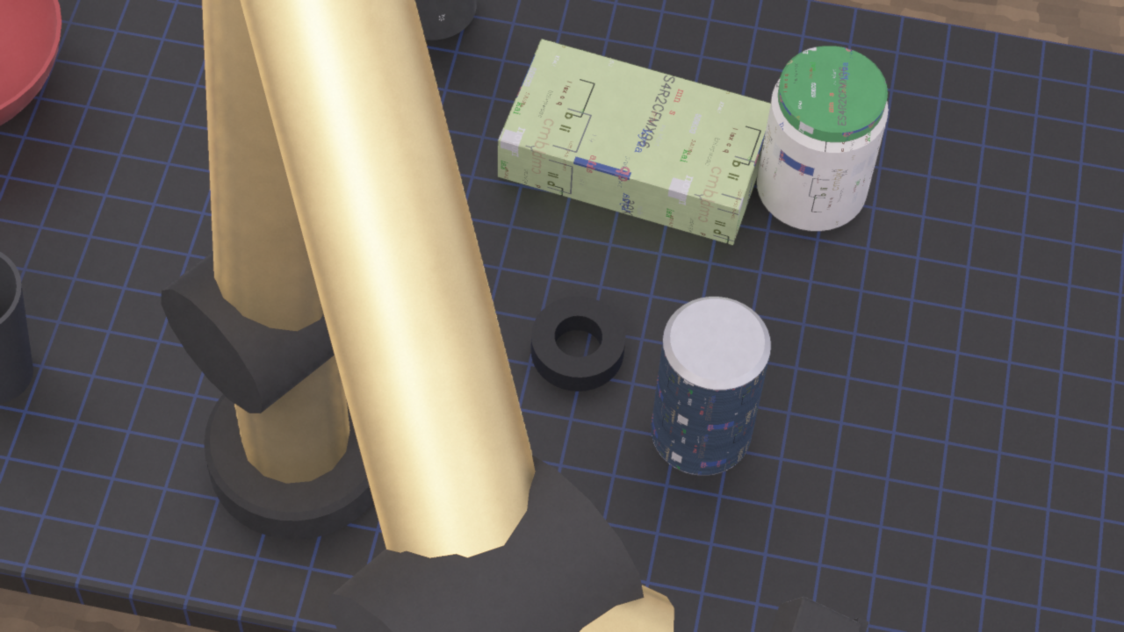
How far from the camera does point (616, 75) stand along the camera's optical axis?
1564 millimetres

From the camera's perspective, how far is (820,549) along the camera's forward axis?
4.692 feet

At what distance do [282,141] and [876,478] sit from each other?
67.0cm

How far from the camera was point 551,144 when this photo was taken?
60.32 inches

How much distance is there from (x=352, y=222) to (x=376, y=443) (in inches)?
3.54

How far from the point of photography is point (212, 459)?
1.411 metres

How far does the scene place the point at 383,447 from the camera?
0.894 metres

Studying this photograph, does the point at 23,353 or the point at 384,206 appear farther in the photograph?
the point at 23,353

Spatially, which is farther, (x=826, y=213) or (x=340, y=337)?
(x=826, y=213)

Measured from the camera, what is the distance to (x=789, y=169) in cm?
150.1

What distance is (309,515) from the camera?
1.395 metres

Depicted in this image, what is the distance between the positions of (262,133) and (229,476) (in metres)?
0.408

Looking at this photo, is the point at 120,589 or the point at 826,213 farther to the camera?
the point at 826,213

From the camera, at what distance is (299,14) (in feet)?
2.852

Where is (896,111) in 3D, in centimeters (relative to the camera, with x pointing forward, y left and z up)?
(161.2, -24.1, 14.7)

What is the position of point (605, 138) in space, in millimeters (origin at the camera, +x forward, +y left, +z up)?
(1536, -30, 122)

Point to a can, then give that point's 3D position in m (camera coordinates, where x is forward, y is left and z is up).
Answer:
[709,384], at (1.353, -0.089, -0.042)

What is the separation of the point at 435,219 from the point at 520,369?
61.2 cm

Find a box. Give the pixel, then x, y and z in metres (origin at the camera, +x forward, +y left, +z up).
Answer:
[634,141], at (1.535, -0.050, 0.120)
